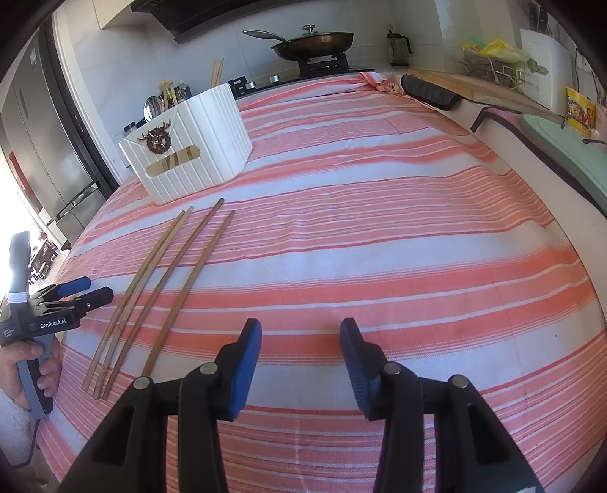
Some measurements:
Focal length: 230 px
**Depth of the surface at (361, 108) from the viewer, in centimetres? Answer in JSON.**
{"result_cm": 37.4}

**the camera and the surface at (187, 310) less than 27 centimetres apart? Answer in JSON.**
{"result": true}

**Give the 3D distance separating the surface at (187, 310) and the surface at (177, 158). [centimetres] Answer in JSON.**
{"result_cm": 20.5}

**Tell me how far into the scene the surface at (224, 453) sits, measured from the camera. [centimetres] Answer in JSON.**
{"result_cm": 8.8}

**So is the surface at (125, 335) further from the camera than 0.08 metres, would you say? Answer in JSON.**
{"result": true}

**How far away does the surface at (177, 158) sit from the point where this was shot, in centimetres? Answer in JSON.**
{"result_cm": 24.8}

